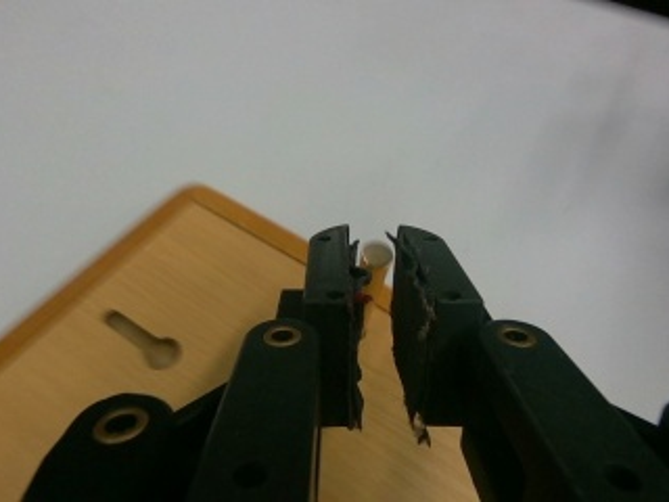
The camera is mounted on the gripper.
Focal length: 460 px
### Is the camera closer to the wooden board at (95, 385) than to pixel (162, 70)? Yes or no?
Yes

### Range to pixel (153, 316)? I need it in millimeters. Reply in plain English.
By my estimate, pixel (153, 316) is 156 millimeters from the camera.

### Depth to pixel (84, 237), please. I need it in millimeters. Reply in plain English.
Looking through the camera, pixel (84, 237) is about 180 millimeters away.

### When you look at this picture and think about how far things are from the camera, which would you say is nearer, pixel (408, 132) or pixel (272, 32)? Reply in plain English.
Between pixel (408, 132) and pixel (272, 32), the one that comes first in depth is pixel (408, 132).

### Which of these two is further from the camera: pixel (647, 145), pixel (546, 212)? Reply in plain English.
Between pixel (647, 145) and pixel (546, 212), the more distant from the lens is pixel (647, 145).

